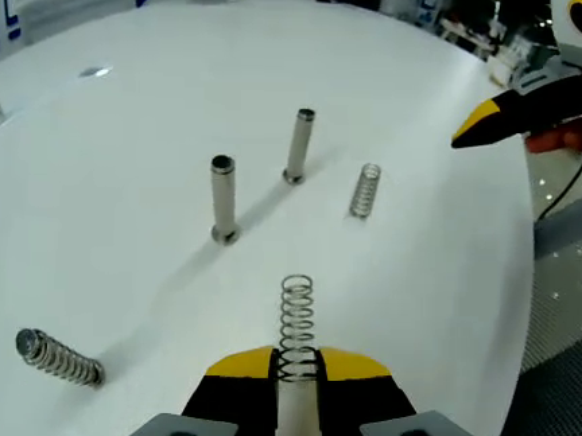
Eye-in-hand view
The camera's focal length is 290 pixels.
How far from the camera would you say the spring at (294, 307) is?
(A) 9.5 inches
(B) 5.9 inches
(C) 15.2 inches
B
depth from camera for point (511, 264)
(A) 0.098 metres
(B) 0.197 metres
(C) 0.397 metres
B
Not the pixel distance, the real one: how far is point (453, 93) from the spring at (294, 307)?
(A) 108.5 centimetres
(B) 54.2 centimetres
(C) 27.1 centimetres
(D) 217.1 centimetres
B
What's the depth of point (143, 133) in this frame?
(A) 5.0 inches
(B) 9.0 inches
B
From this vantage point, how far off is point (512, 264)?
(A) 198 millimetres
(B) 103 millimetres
A
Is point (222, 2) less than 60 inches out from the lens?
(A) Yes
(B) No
A
